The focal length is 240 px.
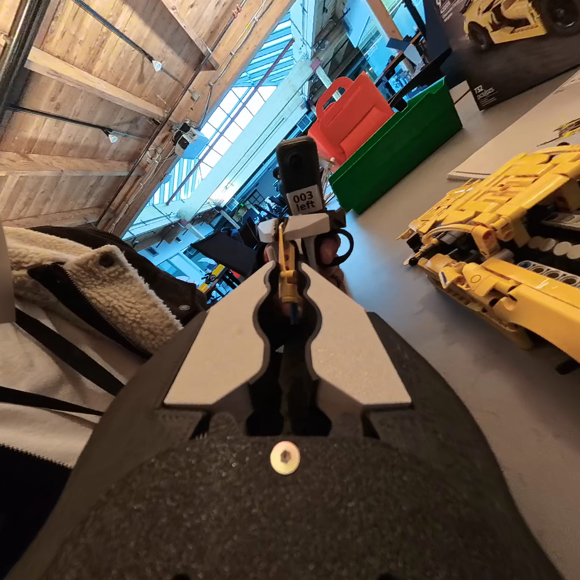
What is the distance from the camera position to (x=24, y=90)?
2.52 m

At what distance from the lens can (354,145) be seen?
1.01m

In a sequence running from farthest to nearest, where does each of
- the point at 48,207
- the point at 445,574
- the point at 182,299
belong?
the point at 48,207 → the point at 182,299 → the point at 445,574

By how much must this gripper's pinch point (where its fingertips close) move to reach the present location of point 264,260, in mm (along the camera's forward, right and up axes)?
(102, -26, 16)

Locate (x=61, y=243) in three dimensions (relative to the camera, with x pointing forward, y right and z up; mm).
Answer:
(290, -272, 56)

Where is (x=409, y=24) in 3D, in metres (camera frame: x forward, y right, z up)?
(3.891, 1.905, 4.243)

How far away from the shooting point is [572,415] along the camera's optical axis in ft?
0.38

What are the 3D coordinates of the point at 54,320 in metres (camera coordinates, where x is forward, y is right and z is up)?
(0.256, -0.247, -0.032)

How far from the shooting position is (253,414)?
30.4 centimetres

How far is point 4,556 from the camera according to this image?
135 millimetres

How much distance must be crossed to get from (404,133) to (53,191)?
5.09 meters

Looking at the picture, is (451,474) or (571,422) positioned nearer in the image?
(451,474)

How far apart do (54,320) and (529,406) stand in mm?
396

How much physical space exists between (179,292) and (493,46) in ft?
2.11

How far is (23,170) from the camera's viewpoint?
2819 mm

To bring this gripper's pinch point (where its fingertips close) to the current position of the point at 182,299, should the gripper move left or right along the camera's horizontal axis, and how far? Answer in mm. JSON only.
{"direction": "left", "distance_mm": 161}

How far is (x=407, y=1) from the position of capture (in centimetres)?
201.7

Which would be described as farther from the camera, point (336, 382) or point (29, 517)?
point (29, 517)

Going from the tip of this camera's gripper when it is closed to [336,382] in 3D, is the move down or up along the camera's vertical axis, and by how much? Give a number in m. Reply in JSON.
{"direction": "down", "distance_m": 0.041}

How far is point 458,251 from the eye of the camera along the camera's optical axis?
197mm

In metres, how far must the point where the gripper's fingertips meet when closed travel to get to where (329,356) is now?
0.09

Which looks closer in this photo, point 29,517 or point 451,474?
point 451,474

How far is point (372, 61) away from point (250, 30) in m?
2.48

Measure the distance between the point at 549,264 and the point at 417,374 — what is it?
0.14 meters

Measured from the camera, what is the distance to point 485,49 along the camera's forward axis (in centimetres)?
40.9

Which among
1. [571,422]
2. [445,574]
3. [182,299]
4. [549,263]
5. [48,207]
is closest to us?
[445,574]

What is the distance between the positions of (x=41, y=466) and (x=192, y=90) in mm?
5749
